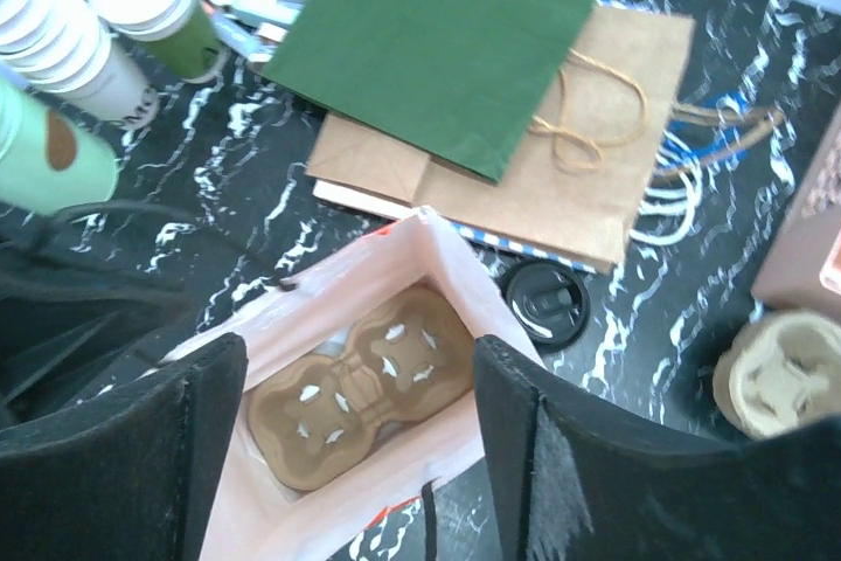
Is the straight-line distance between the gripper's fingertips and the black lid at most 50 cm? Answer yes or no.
Yes

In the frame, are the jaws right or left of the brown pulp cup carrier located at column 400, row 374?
Left

